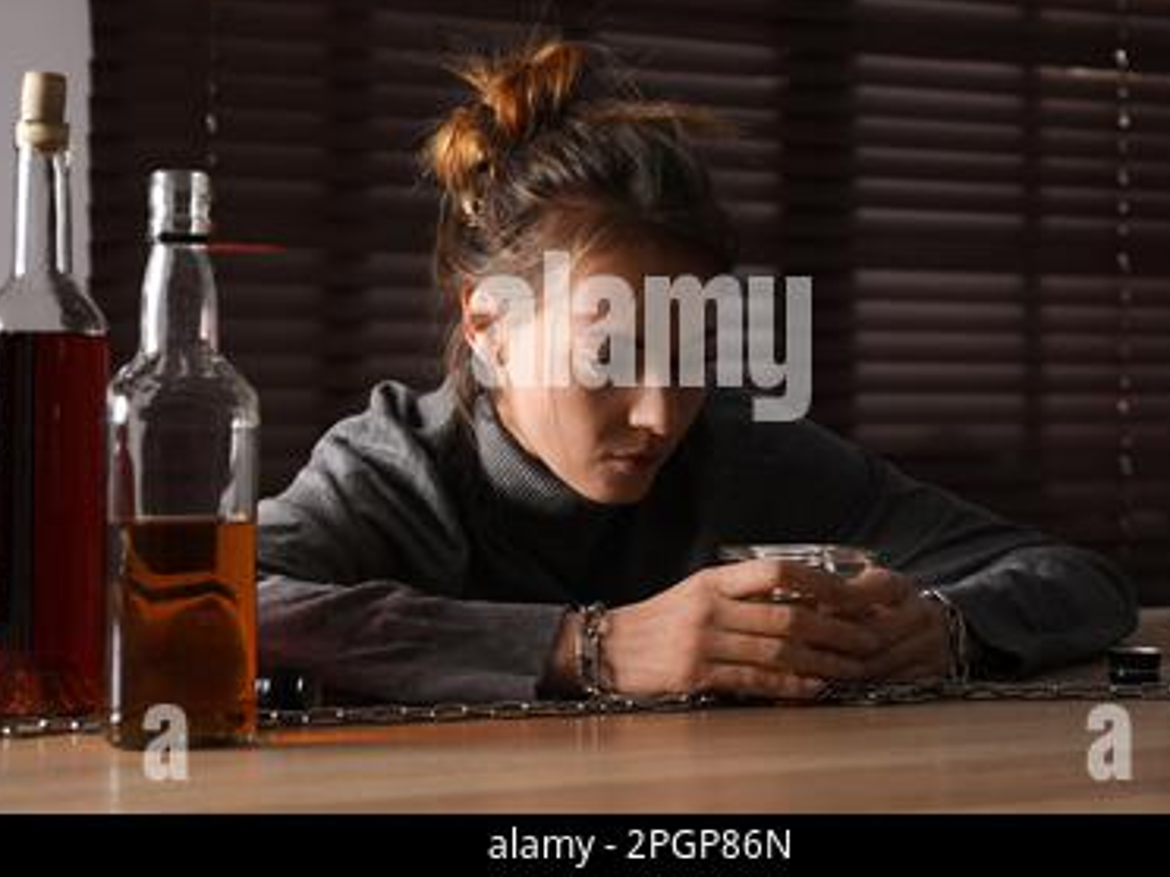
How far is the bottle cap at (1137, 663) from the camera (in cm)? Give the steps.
Edges: (1107, 665), (1162, 665)
Real span ≈ 3.4 cm
Apparent span = 1162 − 1107 = 55 px
Focal length ≈ 1950 px
Depth = focal length × real span ÷ apparent span = 1950 × 3.4 ÷ 55 = 120.5 cm
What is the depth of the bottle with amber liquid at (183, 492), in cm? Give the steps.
Edges: (183, 169), (191, 743)
Real span ≈ 27.5 cm
Apparent span = √((191 − 183)² + (743 − 169)²) = 574 px
Depth = focal length × real span ÷ apparent span = 1950 × 27.5 ÷ 574 = 93.4 cm
